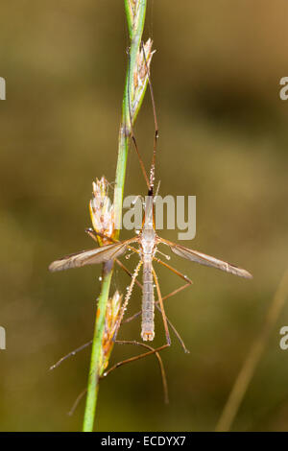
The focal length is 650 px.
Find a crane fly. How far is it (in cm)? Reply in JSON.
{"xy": [147, 251], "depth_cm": 11.7}
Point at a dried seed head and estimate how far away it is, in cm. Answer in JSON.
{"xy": [109, 329], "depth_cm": 9.9}
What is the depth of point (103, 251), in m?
0.101
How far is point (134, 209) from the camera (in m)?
0.119
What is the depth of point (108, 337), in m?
0.098
